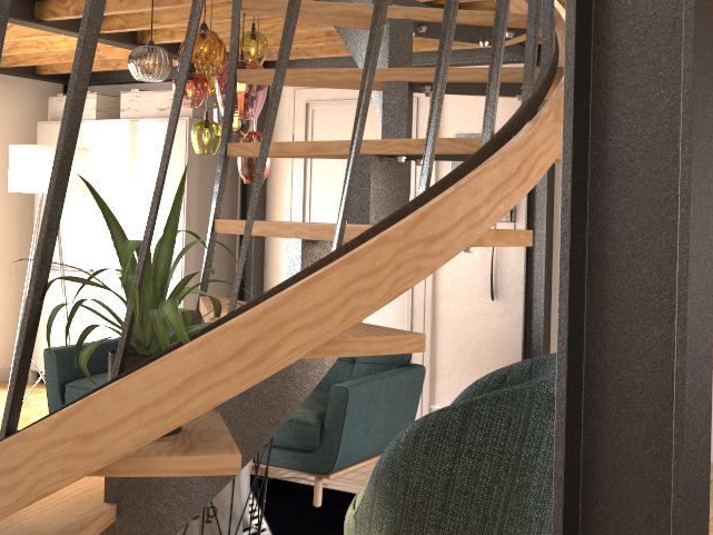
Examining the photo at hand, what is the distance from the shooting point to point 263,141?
2.03 meters

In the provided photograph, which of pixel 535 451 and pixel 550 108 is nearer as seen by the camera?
pixel 550 108

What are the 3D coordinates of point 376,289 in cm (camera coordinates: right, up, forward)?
(4, -5, 204)

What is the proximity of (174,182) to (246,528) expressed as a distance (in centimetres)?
321

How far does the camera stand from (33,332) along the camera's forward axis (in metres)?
2.02

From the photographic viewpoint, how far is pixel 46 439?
1.94 m

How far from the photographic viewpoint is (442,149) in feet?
8.22

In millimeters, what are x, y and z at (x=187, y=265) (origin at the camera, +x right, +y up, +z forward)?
(-1174, 20, 6944)

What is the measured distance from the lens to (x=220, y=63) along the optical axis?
431 centimetres

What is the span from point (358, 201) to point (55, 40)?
449 cm

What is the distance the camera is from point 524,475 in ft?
8.91

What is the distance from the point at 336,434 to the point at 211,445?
252cm

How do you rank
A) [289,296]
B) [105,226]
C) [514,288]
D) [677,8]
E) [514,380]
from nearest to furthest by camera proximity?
[677,8]
[289,296]
[514,380]
[514,288]
[105,226]

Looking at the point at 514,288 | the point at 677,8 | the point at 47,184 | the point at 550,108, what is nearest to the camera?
the point at 677,8

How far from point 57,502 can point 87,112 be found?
5.40 metres

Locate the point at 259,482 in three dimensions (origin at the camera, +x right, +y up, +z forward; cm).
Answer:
(-48, -108, 508)

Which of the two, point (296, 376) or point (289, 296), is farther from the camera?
point (296, 376)

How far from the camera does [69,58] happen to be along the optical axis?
697cm

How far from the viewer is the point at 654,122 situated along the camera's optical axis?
3.44 ft

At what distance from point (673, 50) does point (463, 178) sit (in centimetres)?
115

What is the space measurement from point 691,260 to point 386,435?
4.01 m

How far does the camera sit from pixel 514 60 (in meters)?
6.04

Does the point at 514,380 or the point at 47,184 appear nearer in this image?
the point at 514,380
